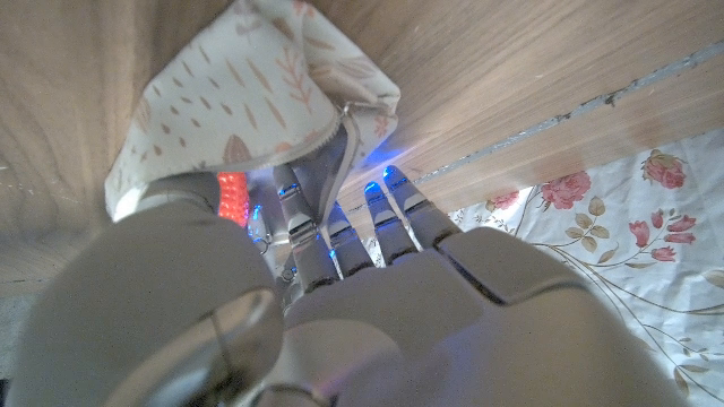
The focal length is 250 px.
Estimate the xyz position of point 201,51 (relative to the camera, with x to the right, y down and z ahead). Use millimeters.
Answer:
(-46, -43, 75)

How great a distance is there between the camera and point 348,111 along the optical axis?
99 millimetres

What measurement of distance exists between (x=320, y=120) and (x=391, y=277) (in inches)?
2.03

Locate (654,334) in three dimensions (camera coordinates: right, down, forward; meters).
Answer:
(0.366, 0.141, 0.312)

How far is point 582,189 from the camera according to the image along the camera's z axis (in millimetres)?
373

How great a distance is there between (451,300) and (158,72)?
0.351ft

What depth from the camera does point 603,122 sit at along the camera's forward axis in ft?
0.698

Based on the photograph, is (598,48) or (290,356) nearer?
(290,356)

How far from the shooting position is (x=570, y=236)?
37.8 cm

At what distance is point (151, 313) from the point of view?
4.3cm

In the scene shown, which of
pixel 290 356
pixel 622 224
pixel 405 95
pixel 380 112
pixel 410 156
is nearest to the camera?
pixel 290 356

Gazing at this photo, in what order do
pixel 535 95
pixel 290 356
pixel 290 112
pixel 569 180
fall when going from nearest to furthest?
pixel 290 356, pixel 290 112, pixel 535 95, pixel 569 180

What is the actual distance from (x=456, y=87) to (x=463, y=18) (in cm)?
4.0

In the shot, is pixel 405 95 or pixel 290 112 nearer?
pixel 290 112

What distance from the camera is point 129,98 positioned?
9.6 cm

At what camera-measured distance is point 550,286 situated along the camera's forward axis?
6.2 cm

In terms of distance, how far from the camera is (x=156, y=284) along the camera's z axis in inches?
1.80

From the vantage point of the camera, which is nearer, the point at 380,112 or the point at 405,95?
the point at 380,112

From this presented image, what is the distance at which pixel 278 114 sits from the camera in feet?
0.265

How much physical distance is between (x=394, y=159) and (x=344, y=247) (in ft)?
0.358

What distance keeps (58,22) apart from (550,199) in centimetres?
51.2

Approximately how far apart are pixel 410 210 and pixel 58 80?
13.2cm

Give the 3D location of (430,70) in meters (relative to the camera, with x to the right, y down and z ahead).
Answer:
(0.033, -0.058, 0.114)
